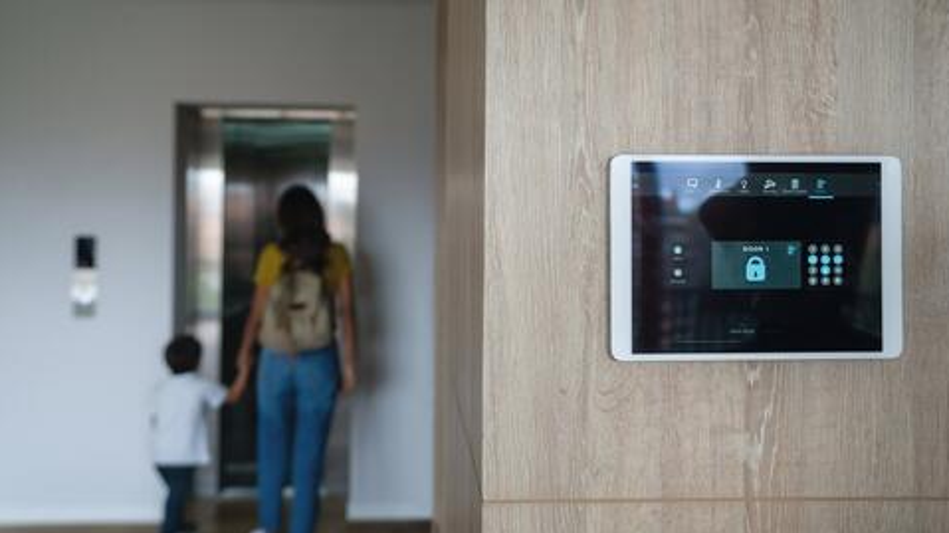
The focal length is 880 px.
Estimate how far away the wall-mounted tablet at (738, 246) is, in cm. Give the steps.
Edges: (608, 256), (902, 256)
True span ~ 31.2 cm
Span in pixels = 902 - 608 = 294 px
Distance = focal length * true span / span in pixels = 880 * 31.2 / 294 = 93.4 cm
